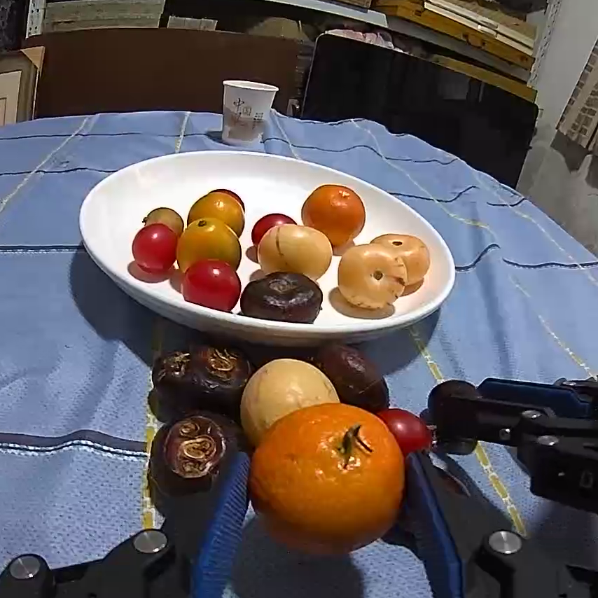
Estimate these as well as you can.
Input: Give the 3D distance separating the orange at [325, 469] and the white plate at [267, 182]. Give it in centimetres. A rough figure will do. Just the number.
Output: 32
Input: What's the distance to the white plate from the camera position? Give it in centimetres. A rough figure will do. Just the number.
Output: 36
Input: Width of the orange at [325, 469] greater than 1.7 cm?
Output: yes
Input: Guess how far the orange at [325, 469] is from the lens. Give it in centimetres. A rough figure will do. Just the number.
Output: 10
